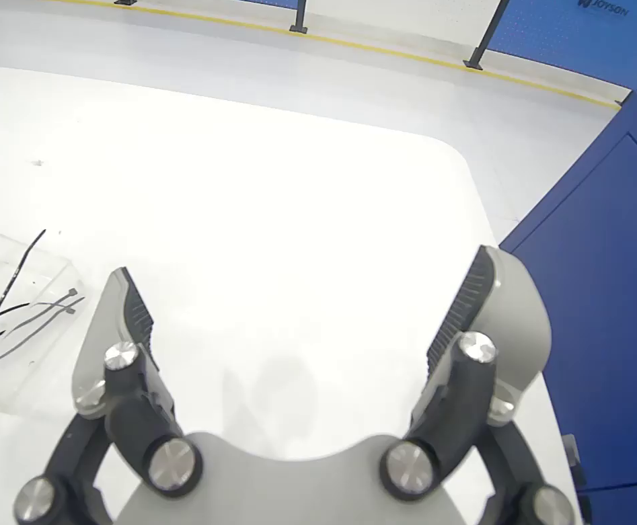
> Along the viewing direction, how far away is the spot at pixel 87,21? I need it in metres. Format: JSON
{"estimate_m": 1.814}
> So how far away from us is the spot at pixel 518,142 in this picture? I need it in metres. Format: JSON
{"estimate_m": 1.735}
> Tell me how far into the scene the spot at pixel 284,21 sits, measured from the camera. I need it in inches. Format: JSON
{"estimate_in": 82.0}
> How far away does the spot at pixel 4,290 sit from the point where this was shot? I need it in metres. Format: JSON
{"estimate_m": 0.230}
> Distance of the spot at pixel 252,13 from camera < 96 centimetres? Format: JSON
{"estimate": false}
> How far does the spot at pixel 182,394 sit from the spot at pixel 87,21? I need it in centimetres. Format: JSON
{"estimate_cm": 276.2}
